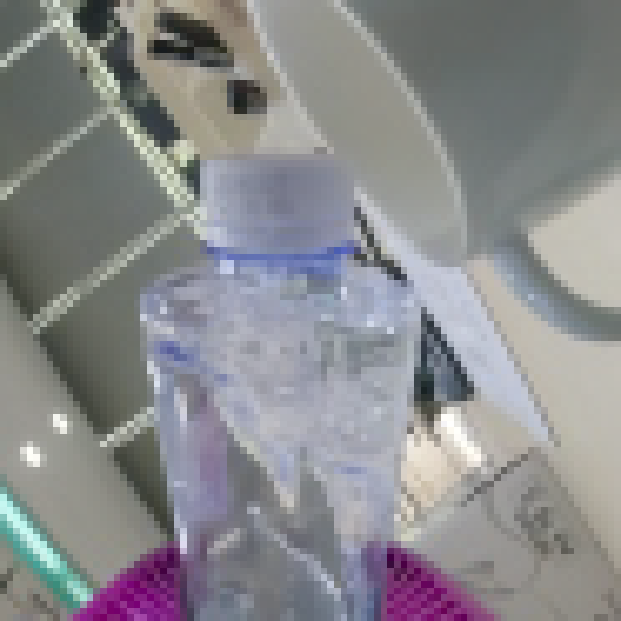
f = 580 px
Q1. How long would a straight line from the surface at x=76, y=90 to the surface at x=163, y=230 be?
A1. That's roughly 178cm.

Q2. Need depth of the surface at x=90, y=210 from the camera.
A2. The depth is 528cm.

Q3. depth of the surface at x=83, y=297
A3. The depth is 527cm.

Q4. Need the camera-distance difference: the surface at x=163, y=230 minus the surface at x=504, y=203.
A4. It's 519cm farther away.

